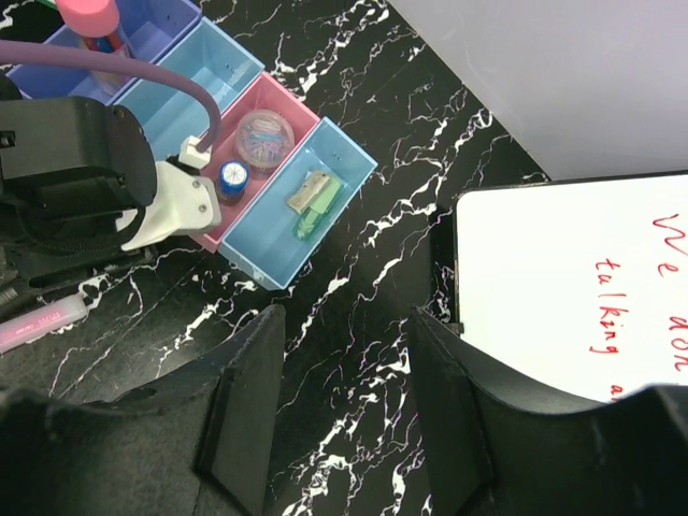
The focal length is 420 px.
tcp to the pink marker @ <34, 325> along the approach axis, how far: around 0.119 m
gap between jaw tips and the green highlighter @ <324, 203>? around 0.343 m
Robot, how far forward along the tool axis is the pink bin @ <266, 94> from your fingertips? around 0.333 m
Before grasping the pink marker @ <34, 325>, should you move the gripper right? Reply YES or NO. NO
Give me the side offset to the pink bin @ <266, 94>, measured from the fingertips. 0.082 m left
